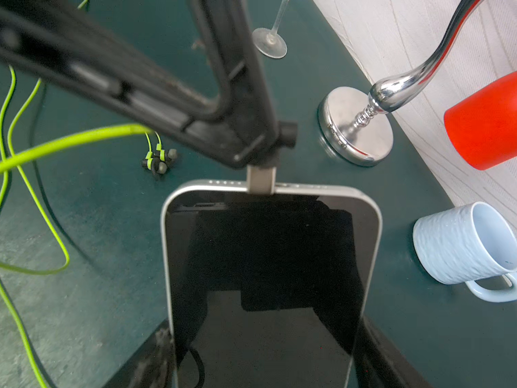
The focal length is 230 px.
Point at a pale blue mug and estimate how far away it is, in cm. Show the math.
Pixel: (465, 240)
Endpoints: (456, 207), (480, 298)
Size in pixels = sqrt((480 - 456)^2 + (298 - 207)^2) = 94 px
Actual size ≈ 13.4 cm
Distance from the camera = focal length * actual size / size in pixels = 230 * 13.4 / 94 = 32.8 cm
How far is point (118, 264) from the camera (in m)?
0.222
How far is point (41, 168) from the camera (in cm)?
22.8
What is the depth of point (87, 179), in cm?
24.0
